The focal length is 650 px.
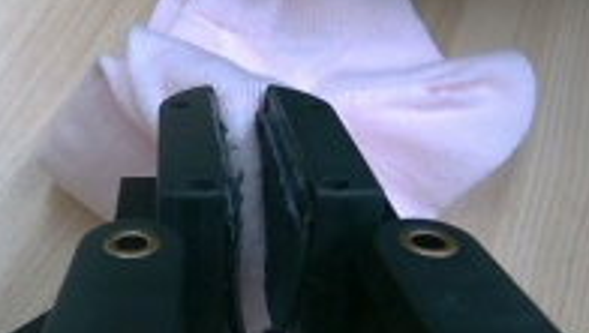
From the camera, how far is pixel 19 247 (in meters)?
0.138

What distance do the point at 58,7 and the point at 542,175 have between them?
0.470 feet

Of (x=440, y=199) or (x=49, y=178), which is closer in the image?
(x=49, y=178)

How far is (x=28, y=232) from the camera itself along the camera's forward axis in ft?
0.461

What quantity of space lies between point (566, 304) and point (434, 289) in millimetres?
125

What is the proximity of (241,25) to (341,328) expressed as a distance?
11.3 cm

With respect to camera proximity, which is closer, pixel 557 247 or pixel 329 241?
pixel 329 241

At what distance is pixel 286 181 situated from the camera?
89 mm

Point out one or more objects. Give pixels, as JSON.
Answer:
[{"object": "pink sock", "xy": [368, 76]}]

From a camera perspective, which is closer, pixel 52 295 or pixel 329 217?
pixel 329 217

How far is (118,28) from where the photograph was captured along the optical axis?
0.579 ft

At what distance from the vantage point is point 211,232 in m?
0.075

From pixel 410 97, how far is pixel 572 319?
7.2 cm

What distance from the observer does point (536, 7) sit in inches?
9.15

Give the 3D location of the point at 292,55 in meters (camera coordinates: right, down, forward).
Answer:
(-0.001, -0.030, 0.176)

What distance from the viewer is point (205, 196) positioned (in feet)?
0.242

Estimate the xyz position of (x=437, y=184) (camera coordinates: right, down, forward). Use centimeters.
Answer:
(3.3, 0.4, 16.3)

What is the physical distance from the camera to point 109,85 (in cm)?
11.0
